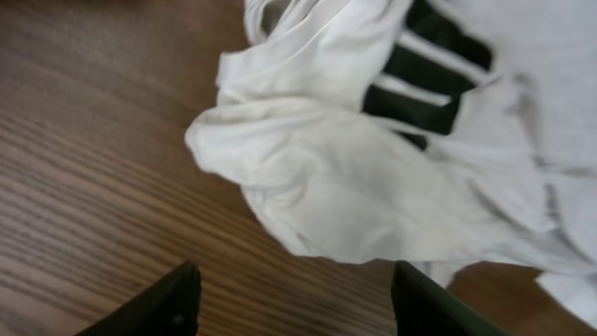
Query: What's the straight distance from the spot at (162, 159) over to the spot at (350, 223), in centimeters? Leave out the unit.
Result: 14.1
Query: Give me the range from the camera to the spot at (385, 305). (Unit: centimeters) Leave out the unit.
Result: 25.3
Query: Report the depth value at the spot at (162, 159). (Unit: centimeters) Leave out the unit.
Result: 19.3
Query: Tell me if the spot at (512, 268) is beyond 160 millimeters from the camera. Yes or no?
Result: yes
